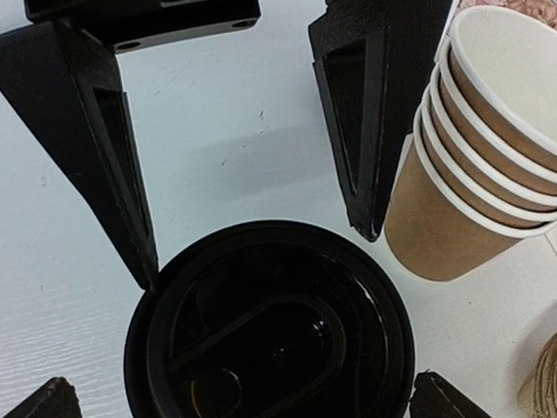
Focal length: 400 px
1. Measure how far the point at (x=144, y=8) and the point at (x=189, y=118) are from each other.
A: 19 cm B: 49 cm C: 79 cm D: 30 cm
A
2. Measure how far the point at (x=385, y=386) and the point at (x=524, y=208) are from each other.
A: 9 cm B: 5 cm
A
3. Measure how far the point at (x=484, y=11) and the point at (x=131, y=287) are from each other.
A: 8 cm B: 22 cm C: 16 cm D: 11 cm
B
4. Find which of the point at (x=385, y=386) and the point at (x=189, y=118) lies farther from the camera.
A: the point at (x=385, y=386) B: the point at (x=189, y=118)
B
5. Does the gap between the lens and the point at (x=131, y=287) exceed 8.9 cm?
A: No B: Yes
B
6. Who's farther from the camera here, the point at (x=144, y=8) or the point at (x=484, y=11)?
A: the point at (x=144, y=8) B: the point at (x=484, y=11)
B
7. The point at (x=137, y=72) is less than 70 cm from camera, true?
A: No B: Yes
B
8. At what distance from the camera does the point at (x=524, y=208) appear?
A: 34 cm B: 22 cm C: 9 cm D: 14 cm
D
